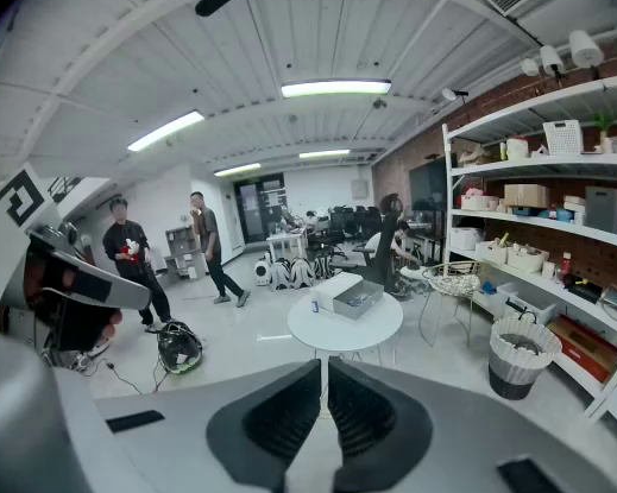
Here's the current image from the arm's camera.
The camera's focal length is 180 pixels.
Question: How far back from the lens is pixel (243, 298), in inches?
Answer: 92.6 inches

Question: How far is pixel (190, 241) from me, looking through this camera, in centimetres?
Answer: 390.3 centimetres

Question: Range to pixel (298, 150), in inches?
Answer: 170.1 inches

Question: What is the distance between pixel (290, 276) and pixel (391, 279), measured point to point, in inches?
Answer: 62.4 inches

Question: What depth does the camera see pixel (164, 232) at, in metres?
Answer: 3.814 metres

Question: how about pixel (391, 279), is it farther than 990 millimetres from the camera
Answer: yes

